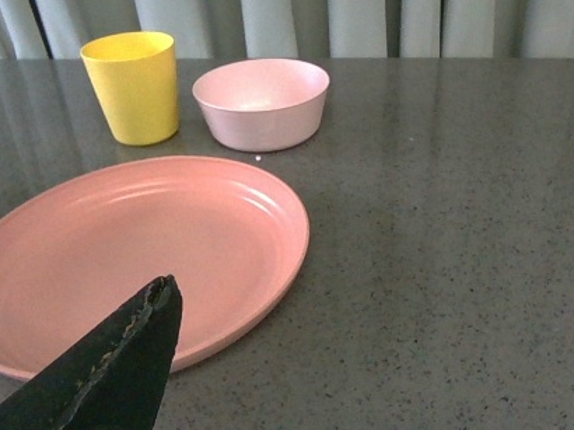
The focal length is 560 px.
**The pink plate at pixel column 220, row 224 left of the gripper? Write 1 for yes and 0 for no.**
1

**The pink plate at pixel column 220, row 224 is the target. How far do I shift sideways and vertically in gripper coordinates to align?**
0.093m left, 0.159m down.

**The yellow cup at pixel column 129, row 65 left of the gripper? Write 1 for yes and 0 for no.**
1

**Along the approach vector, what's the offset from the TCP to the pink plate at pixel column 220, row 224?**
About 0.234m.

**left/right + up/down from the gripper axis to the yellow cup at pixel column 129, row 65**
0.181m left, 0.086m down.

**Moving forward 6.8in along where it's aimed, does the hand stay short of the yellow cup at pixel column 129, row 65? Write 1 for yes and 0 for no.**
1

